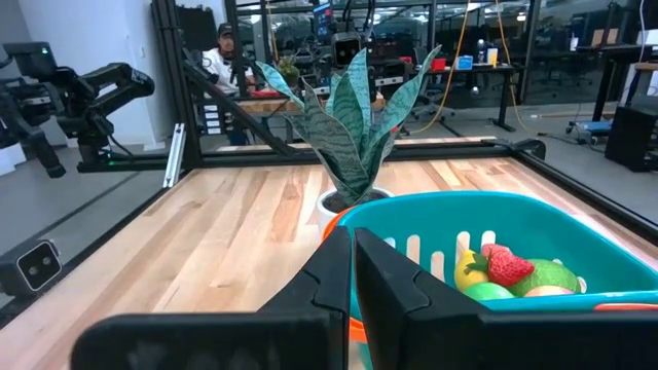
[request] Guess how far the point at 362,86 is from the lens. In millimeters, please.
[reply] 363 millimetres.
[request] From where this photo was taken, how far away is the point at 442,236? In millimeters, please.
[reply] 319 millimetres.
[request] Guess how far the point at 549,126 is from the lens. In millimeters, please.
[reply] 3367 millimetres.
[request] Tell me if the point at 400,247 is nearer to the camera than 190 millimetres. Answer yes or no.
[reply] No.
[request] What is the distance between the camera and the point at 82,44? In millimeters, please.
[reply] 3049 millimetres.
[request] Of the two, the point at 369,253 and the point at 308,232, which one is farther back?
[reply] The point at 308,232.
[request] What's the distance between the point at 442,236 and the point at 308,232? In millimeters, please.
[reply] 217 millimetres.
